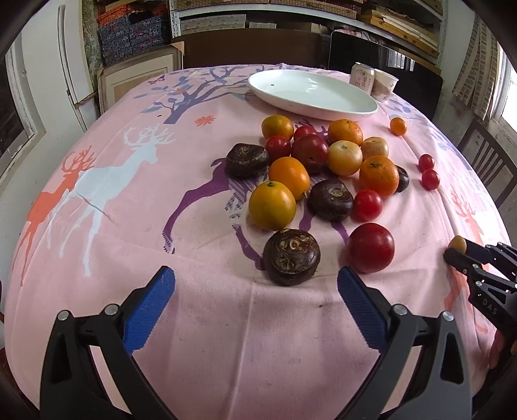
The white plate at [315, 95] appears at a camera distance of 13.9 in.
The distance from the camera to the dark brown fruit at [291, 253] is 5.0 in.
The picture puts the pink deer-print cloth at [237, 346] at a depth of 4.2 in.
